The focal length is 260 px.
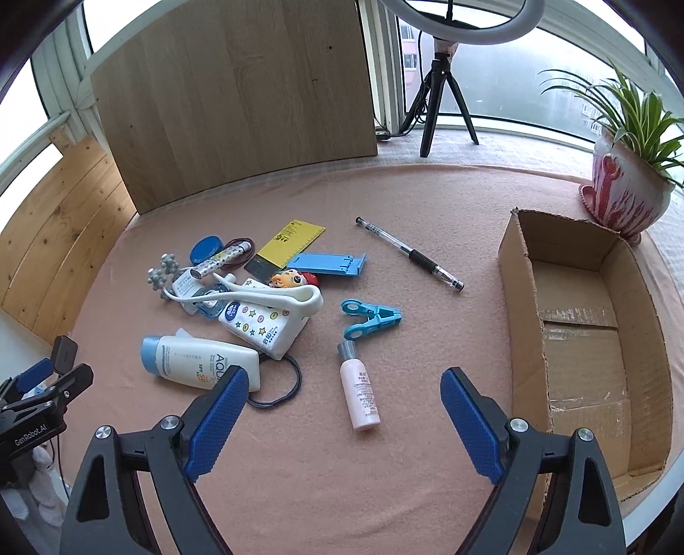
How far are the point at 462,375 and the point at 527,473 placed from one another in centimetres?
5.1

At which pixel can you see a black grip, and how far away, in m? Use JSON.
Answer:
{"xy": [411, 254], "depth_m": 0.261}

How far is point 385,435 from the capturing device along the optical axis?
178mm

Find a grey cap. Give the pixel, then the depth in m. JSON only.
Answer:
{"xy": [347, 350], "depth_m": 0.208}

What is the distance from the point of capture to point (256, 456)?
0.179m

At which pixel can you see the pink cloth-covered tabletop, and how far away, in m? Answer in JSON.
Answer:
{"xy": [428, 192], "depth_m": 0.326}

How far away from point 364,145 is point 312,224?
0.197 m

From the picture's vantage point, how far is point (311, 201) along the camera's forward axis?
1.141 ft

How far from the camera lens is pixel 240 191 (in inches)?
16.07

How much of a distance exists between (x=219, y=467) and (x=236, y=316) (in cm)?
14.0

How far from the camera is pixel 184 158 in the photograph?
39.0cm

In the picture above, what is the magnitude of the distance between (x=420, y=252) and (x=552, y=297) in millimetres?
153

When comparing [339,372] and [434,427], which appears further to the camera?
[339,372]

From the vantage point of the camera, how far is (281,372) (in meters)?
0.220

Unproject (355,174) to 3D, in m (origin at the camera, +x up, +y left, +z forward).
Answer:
(0.182, -0.018, 0.366)

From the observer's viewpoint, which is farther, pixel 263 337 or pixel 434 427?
pixel 263 337

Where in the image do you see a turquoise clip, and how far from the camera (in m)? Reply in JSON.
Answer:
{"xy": [370, 318], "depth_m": 0.228}

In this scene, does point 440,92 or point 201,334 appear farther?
point 440,92

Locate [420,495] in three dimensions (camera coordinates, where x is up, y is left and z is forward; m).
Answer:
(-0.146, -0.056, 0.147)

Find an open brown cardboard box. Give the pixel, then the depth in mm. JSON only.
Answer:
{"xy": [522, 264], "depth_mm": 178}

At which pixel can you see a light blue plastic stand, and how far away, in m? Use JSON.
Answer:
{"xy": [331, 264], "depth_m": 0.259}

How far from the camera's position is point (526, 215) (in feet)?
0.658

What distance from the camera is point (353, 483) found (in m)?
0.160
